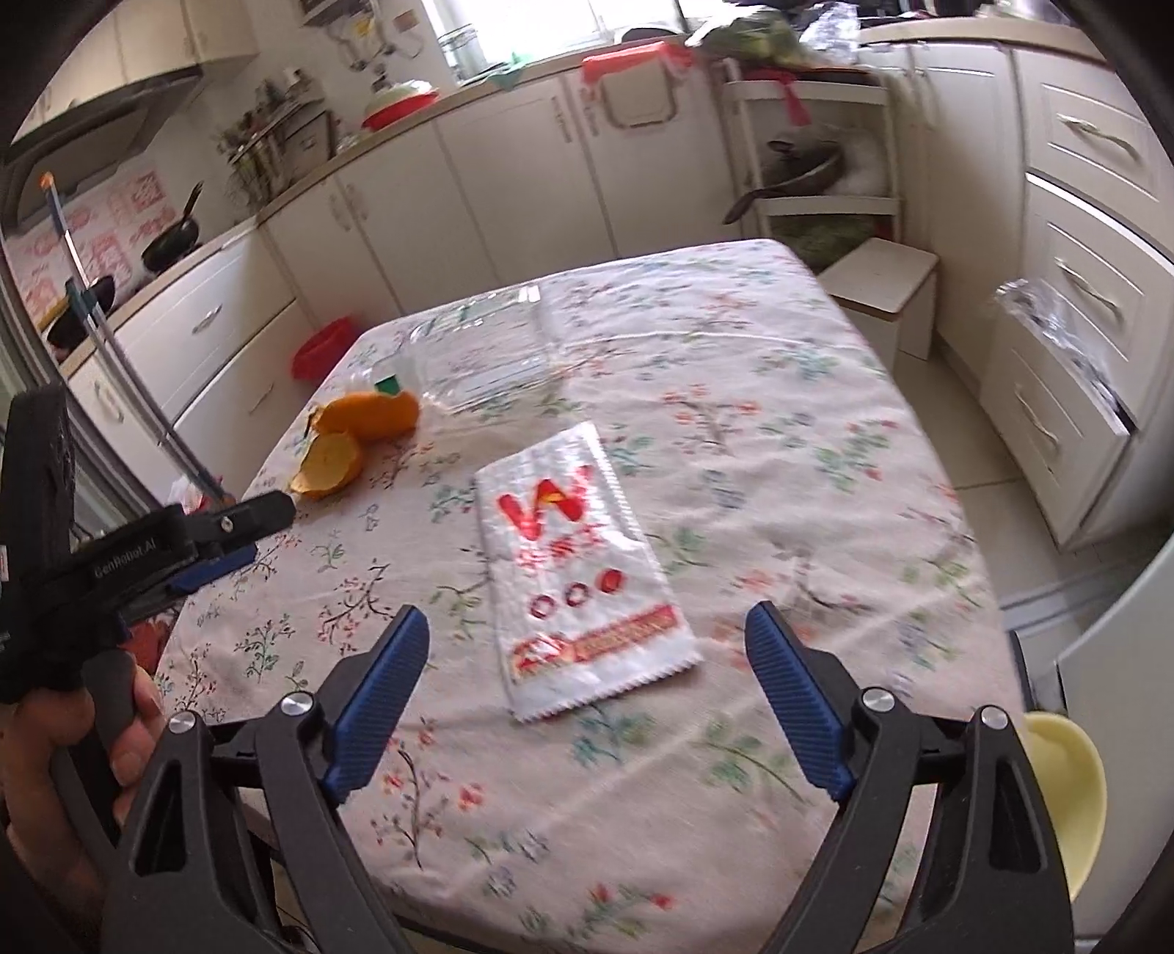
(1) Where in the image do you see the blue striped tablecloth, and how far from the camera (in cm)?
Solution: No blue striped tablecloth in view, so I can't say.
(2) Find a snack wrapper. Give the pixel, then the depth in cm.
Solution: (580, 572), 18.5 cm
